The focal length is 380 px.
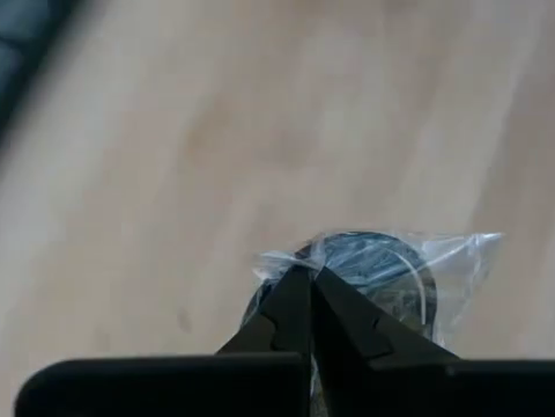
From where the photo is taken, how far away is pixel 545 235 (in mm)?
220

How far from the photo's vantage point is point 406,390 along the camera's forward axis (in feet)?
0.15

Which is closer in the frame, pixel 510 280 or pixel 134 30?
pixel 510 280

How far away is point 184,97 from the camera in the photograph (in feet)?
0.81

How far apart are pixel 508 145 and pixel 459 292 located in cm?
9.6

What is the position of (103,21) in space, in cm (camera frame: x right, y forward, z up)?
(-12.2, 25.9, 13.0)

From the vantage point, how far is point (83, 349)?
8.61 inches

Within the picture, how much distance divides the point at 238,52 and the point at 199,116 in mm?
51

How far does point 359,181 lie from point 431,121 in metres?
0.06

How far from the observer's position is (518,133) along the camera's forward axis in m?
0.23

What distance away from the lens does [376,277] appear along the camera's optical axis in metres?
0.12

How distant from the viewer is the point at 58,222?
0.767 feet

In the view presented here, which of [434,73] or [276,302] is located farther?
[434,73]

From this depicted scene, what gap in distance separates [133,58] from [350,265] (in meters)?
0.22

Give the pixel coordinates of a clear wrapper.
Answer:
(363, 261)

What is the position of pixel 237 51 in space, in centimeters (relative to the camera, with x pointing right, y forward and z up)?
(-2.7, 25.1, 10.5)

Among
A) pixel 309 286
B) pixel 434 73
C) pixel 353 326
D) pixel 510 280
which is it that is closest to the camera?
pixel 353 326

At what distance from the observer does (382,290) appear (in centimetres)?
11.8
